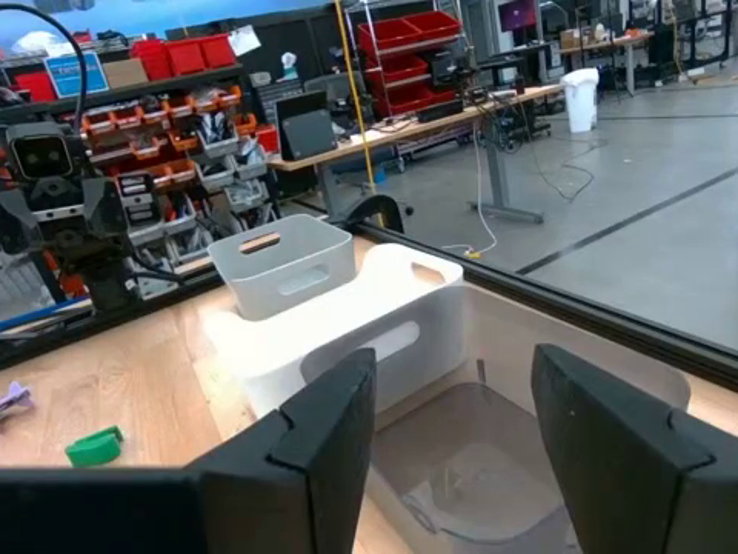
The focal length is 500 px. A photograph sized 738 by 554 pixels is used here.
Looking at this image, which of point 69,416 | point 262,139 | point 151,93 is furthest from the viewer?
point 262,139

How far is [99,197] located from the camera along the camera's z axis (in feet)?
1.671

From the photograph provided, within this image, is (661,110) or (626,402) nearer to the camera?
(626,402)

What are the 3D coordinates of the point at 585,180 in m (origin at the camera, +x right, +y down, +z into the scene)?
(1.604, -0.713, 3.574)

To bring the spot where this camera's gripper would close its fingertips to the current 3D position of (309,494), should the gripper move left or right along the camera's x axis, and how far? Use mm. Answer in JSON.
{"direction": "left", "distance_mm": 26}

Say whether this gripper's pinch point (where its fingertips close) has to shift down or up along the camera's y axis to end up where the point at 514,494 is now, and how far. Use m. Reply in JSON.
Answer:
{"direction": "down", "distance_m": 0.112}

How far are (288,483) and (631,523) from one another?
1.91 inches

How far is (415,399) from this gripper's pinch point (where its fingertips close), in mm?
298

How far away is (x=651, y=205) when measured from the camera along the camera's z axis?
2.877 meters

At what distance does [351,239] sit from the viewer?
532mm

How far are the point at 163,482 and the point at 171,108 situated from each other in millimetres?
2396

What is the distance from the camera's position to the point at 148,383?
530 millimetres

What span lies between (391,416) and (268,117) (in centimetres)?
248.8

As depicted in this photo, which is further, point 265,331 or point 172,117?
point 172,117

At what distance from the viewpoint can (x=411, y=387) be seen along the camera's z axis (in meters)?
0.394

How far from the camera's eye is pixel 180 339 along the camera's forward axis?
0.617 metres

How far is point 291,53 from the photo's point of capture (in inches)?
145.41

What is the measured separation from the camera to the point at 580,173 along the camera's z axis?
12.233 ft

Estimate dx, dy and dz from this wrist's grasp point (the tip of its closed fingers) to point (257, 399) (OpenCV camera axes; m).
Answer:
(-0.094, 0.065, 0.238)

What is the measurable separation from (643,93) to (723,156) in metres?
2.168

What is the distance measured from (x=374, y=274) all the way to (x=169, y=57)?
207.7 cm

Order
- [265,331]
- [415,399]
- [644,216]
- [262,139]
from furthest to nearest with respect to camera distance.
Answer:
1. [644,216]
2. [262,139]
3. [265,331]
4. [415,399]

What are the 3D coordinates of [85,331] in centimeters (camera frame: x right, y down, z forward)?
(-38.0, 7.4, 69.4)

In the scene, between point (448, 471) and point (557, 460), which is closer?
point (557, 460)

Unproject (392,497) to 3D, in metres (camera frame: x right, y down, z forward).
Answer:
(0.015, 0.136, 0.305)

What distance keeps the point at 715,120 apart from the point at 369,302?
496.0 cm

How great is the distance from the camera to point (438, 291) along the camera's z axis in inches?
15.11
